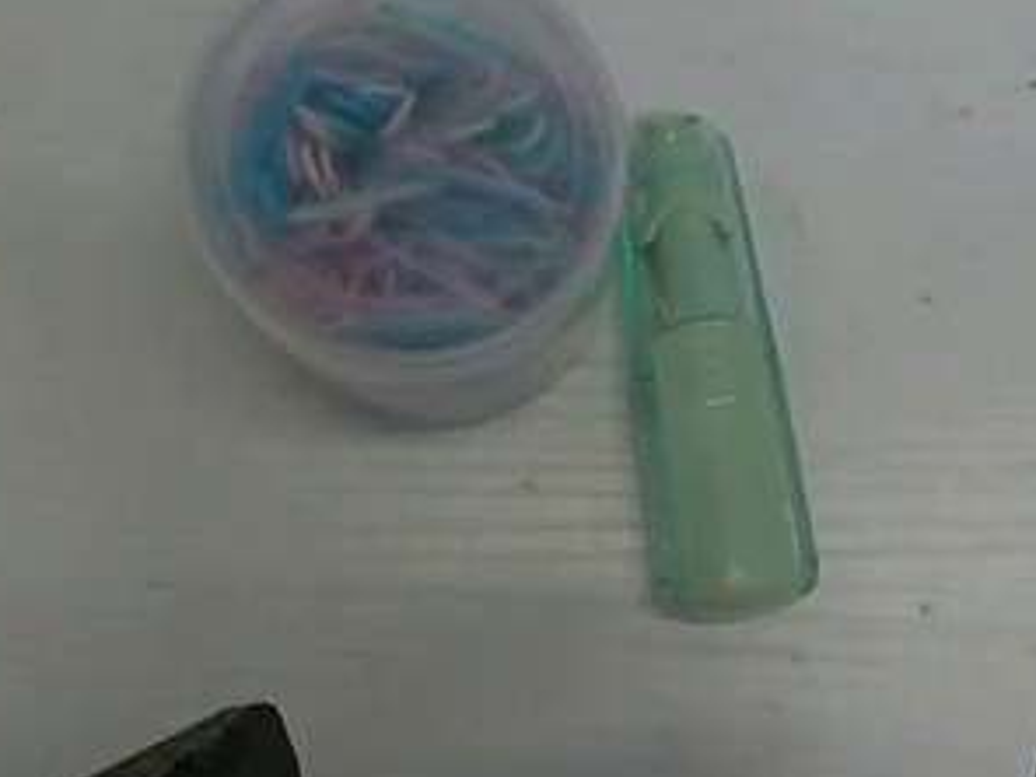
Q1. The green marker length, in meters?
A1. Around 0.086 metres

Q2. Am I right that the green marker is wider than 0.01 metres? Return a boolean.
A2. True

